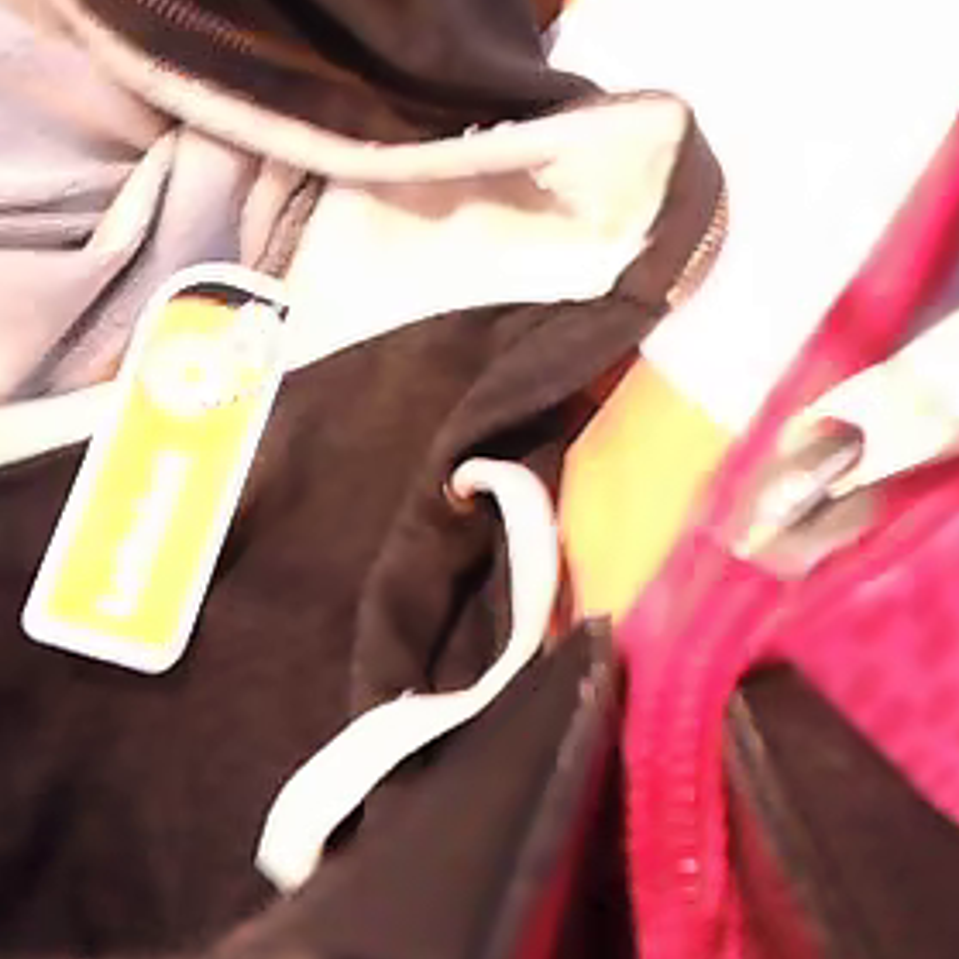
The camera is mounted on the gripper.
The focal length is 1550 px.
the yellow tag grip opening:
1.4 in
